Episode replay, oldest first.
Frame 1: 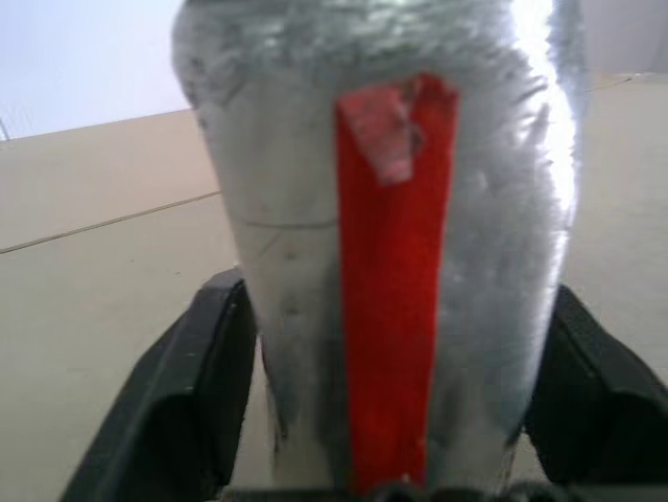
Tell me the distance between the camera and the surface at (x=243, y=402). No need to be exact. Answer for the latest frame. roughly 75 millimetres
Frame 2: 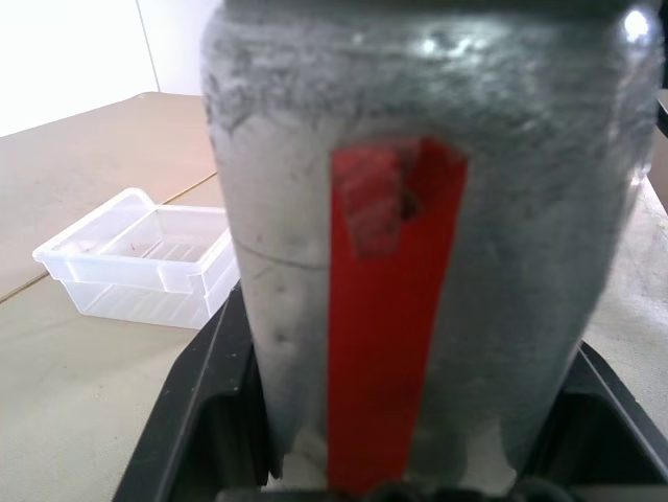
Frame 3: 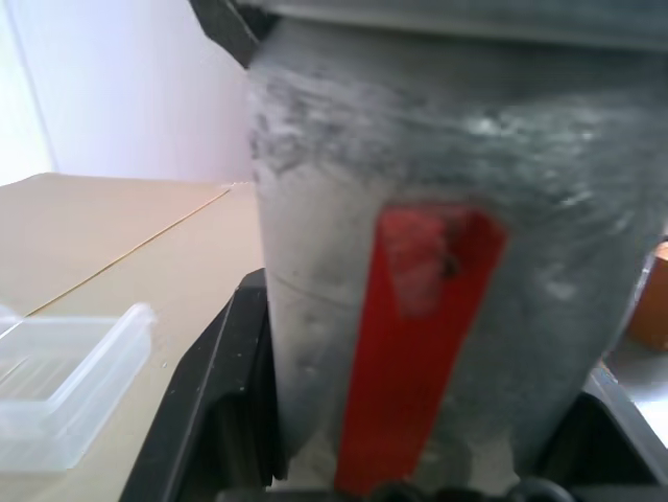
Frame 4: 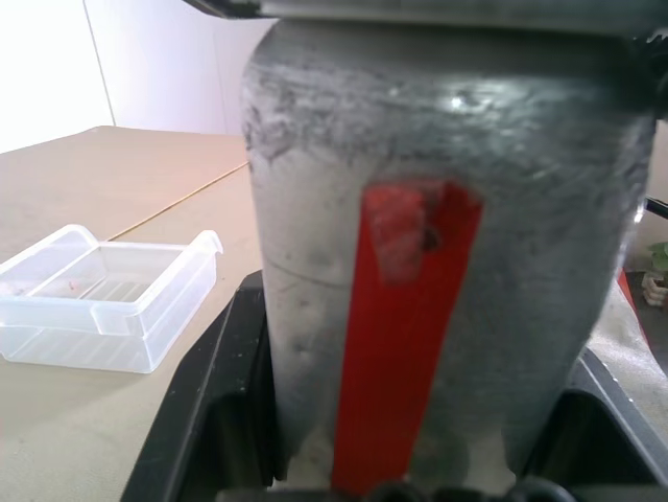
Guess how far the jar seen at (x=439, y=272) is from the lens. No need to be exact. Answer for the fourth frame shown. roughly 56 millimetres
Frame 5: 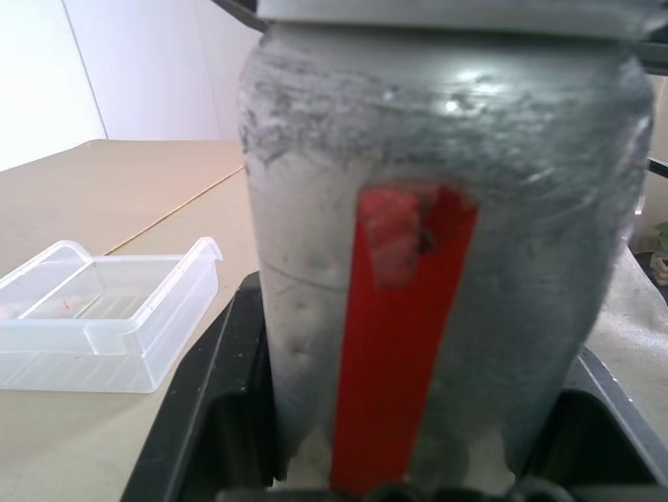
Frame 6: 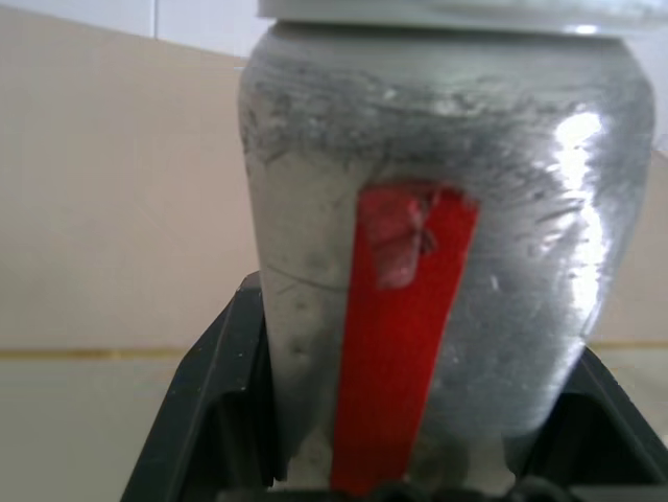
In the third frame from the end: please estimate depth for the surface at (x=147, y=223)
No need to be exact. roughly 388 millimetres
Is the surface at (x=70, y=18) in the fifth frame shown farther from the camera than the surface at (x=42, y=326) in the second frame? yes
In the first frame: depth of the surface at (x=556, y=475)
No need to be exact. roughly 69 millimetres
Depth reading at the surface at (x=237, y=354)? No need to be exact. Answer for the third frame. roughly 61 millimetres
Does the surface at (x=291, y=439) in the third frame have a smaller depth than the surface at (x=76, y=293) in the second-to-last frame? yes
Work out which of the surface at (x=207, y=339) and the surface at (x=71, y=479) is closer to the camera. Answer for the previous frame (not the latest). the surface at (x=207, y=339)
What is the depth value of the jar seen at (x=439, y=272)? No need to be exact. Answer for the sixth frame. roughly 58 millimetres
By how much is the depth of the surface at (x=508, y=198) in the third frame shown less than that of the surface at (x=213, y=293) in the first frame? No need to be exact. 24 millimetres
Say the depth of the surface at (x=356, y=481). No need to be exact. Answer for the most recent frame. roughly 62 millimetres
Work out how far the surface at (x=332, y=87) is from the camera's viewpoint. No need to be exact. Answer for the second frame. roughly 50 millimetres
